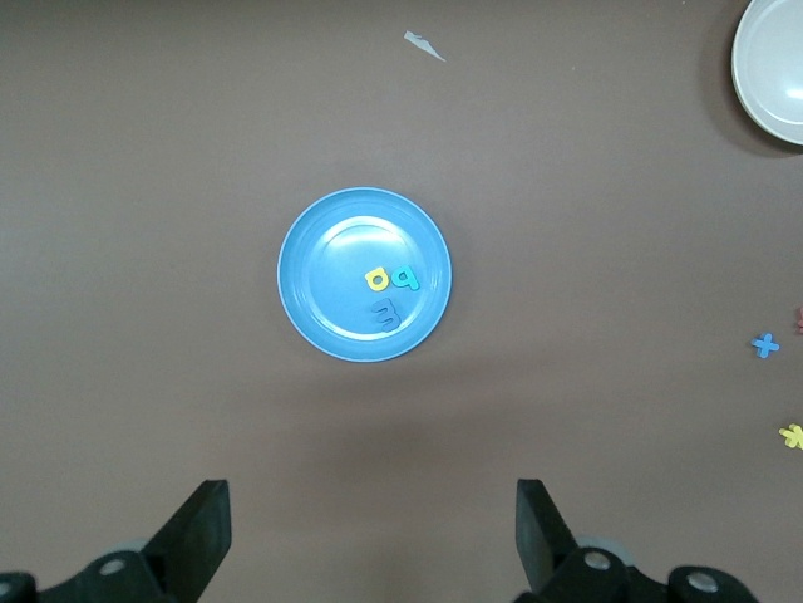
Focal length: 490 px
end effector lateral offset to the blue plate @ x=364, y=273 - Left: 3.8 cm
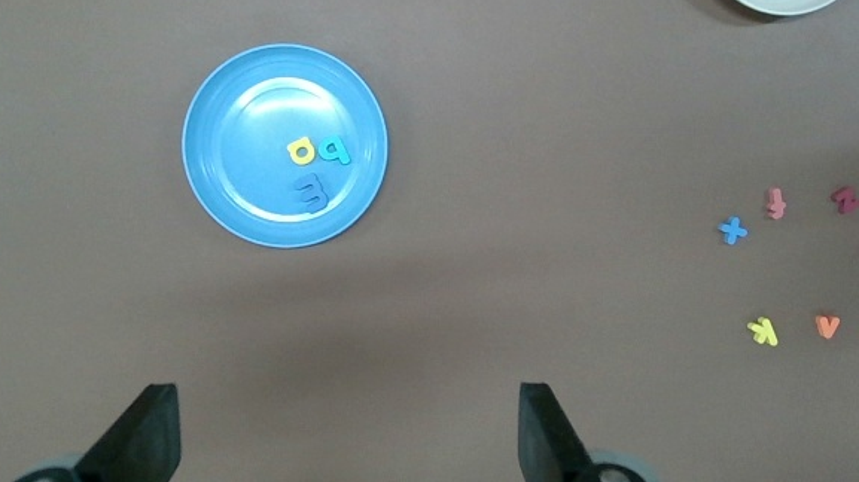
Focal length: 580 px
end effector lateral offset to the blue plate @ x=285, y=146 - Left: 9.2 cm
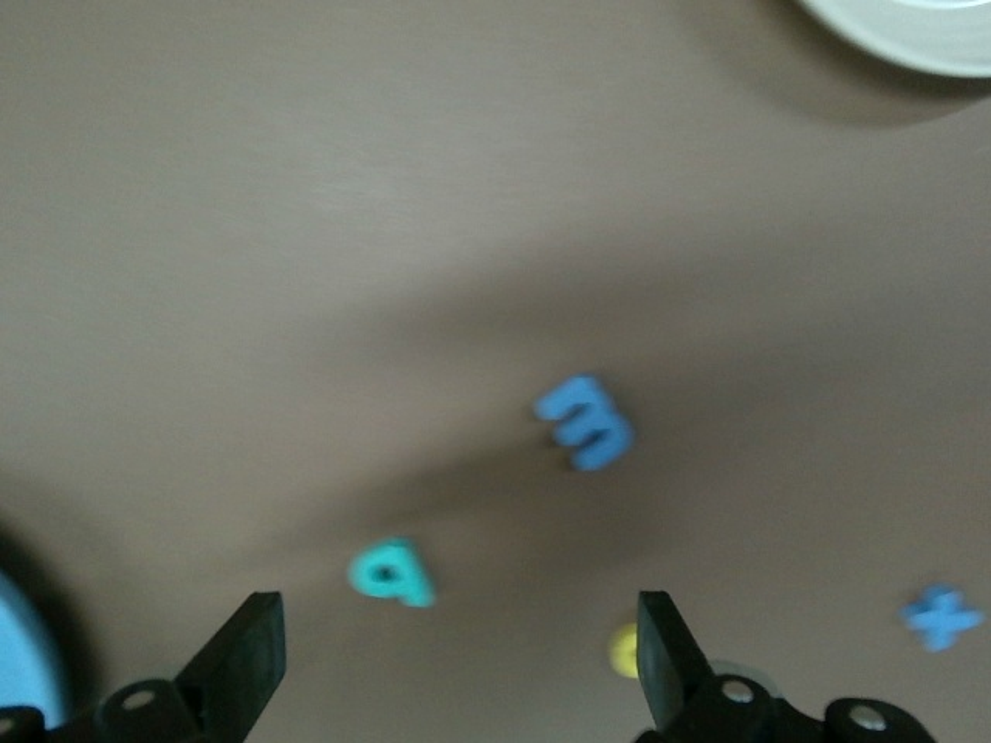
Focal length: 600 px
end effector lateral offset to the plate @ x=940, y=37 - Right: 16.8 cm
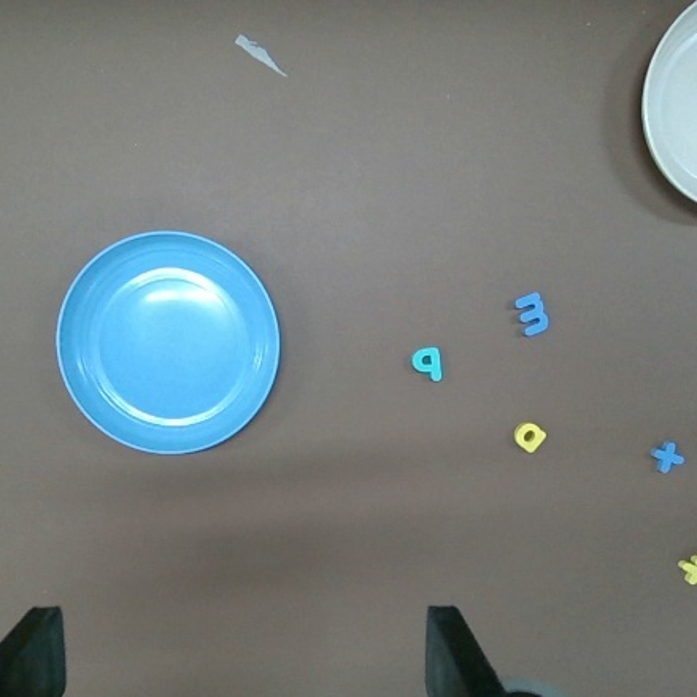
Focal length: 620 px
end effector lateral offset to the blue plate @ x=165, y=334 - Left: 9.9 cm
